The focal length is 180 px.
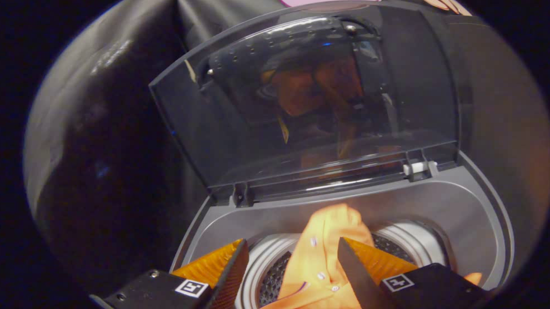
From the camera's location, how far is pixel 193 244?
186 millimetres

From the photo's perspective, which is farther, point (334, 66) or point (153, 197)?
point (153, 197)

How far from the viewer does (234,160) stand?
0.221 meters

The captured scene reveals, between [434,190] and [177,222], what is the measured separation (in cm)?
44.5

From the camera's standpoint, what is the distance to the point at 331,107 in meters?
0.165

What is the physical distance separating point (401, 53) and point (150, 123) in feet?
1.291

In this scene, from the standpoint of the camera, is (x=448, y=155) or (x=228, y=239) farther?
(x=228, y=239)

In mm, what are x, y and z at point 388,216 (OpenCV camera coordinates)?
(137, 84, 178)

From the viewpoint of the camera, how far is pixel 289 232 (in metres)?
0.220

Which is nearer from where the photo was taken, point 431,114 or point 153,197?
point 431,114

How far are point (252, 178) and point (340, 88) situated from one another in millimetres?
159

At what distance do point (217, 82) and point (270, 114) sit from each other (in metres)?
0.069

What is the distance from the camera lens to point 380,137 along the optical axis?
0.554ft

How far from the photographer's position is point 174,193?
1.095 ft

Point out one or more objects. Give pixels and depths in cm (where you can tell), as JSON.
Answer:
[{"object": "drum", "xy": [413, 239], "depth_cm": 15.0}, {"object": "lid", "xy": [312, 101], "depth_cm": 16.6}, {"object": "orange shirt", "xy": [318, 290]}, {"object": "washing machine", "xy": [481, 216]}]

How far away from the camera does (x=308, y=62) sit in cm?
14.4

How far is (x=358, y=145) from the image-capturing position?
18.0 cm

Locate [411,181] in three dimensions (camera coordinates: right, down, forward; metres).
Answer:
(0.148, 0.030, 0.156)
